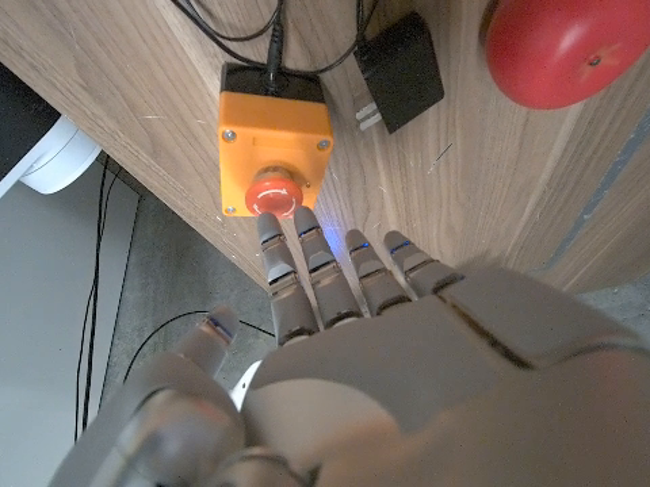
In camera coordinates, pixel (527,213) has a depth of 42 cm.
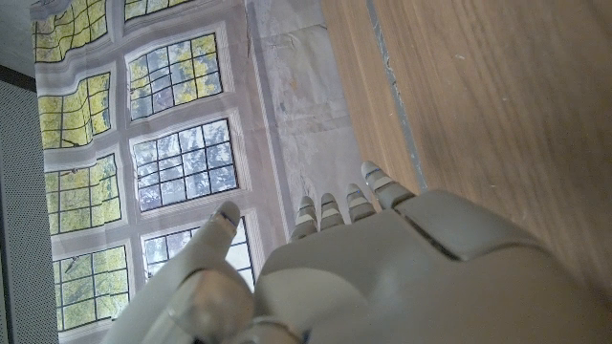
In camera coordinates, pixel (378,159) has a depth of 37 cm.
